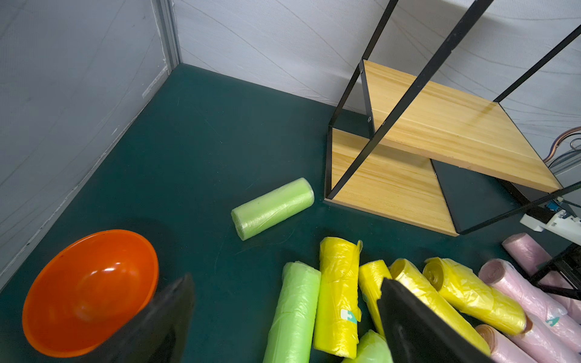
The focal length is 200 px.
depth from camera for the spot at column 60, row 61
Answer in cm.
The spot at column 60, row 61 sits 29.3 cm from the camera.
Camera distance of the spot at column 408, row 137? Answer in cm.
The spot at column 408, row 137 appears at a camera distance of 27.1 cm.
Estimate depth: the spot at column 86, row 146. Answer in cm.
The estimated depth of the spot at column 86, row 146 from the camera is 36.1 cm.
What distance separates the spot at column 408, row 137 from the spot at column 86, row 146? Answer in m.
The segment joining the spot at column 408, row 137 and the spot at column 86, row 146 has a length of 0.526 m.
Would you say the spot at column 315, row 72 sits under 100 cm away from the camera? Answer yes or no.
yes
